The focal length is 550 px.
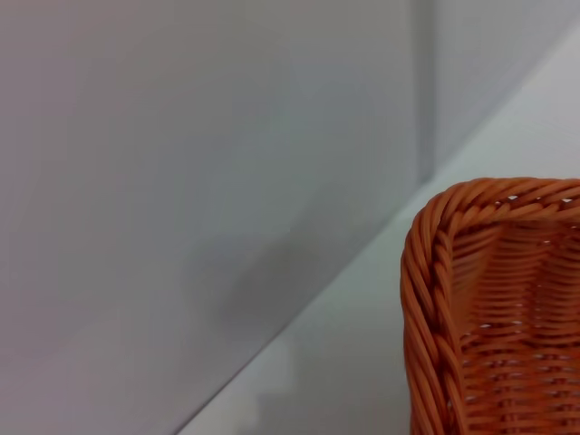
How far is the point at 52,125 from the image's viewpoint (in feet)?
0.446

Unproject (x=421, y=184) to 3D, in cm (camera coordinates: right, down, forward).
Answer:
(8.6, -2.2, 34.6)

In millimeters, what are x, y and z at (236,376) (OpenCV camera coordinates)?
(-27, 91, 322)

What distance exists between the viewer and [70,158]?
0.478ft

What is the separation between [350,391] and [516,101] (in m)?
0.216

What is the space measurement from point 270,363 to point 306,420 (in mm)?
37

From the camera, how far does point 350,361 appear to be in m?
0.313

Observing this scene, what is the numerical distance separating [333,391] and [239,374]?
0.181 ft

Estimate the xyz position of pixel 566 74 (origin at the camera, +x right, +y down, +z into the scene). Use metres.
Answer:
(0.186, -0.096, 0.367)

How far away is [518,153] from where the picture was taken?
347mm

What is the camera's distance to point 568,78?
365mm

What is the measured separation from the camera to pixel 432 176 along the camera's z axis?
0.350 meters

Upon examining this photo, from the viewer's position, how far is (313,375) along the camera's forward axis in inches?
12.38

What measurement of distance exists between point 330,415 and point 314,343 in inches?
1.58

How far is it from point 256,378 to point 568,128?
246mm

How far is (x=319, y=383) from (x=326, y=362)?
0.040 ft

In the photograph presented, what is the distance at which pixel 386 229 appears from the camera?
0.342 m

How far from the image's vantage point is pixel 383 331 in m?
0.316
